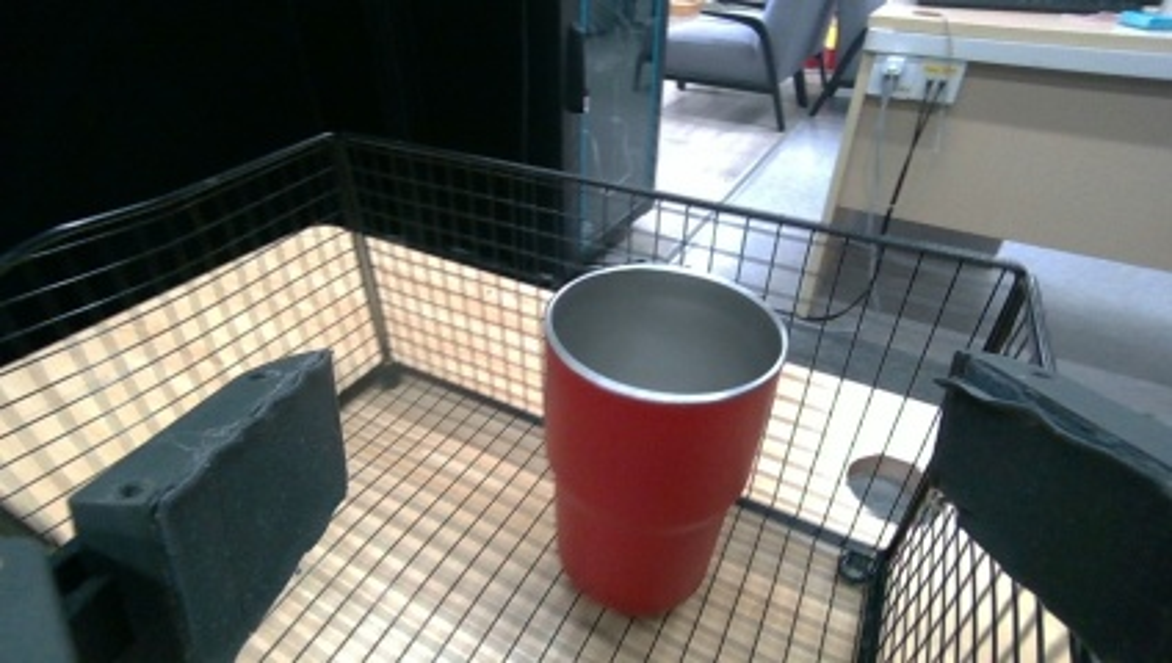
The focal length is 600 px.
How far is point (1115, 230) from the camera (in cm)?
124.2
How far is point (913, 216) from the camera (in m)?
1.405
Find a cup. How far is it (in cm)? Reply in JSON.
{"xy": [664, 426], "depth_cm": 18.3}
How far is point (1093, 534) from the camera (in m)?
0.064
